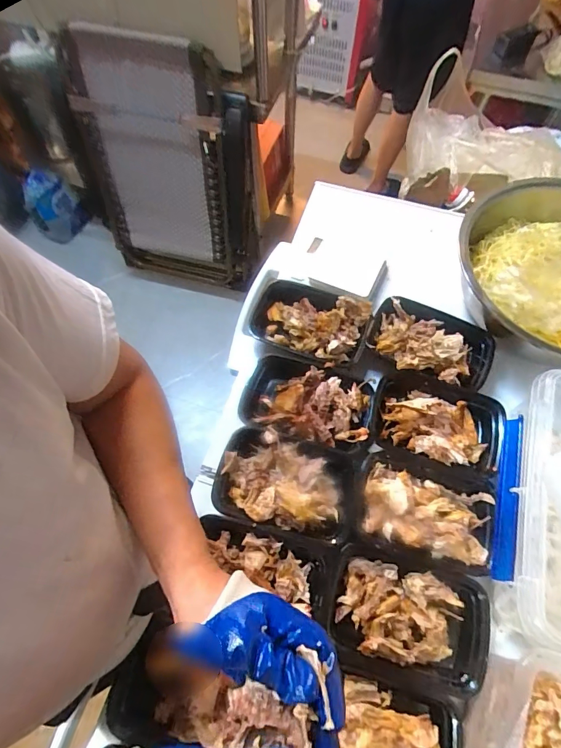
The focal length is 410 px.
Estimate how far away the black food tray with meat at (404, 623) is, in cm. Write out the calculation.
Edge pixels: (331, 602), (489, 649)
Actual size: about 22.2 cm
Size in pixels = sqrt((489 - 331)^2 + (649 - 602)^2) = 165 px
Depth = focal length * actual size / size in pixels = 410 * 22.2 / 165 = 55.2 cm
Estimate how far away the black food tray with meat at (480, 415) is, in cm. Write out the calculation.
Edge pixels: (375, 403), (502, 440)
Actual size: about 21.5 cm
Size in pixels = sqrt((502 - 375)^2 + (440 - 403)^2) = 132 px
Depth = focal length * actual size / size in pixels = 410 * 21.5 / 132 = 66.8 cm
